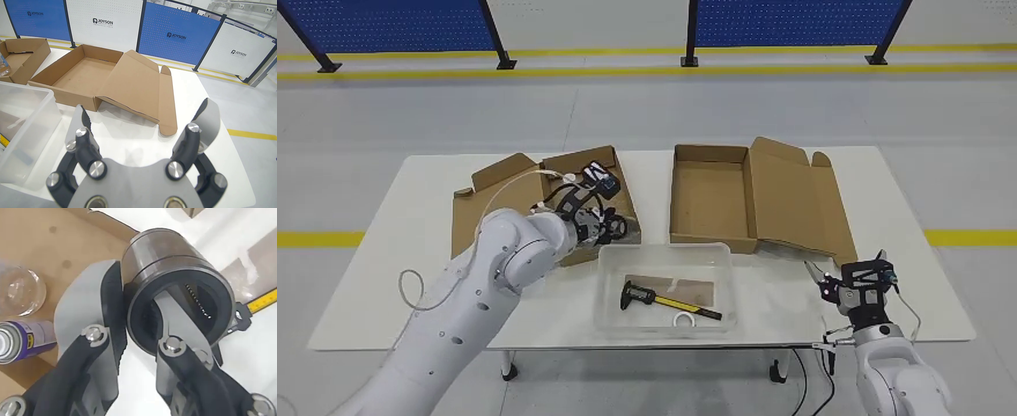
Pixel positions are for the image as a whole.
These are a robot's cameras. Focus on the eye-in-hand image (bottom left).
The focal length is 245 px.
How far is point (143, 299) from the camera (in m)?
0.115
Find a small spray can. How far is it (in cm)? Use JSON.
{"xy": [15, 341], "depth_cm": 23.3}
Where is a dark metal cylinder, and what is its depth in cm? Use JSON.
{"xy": [169, 266], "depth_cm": 11.3}
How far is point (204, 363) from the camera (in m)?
0.086
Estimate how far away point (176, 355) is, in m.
0.089
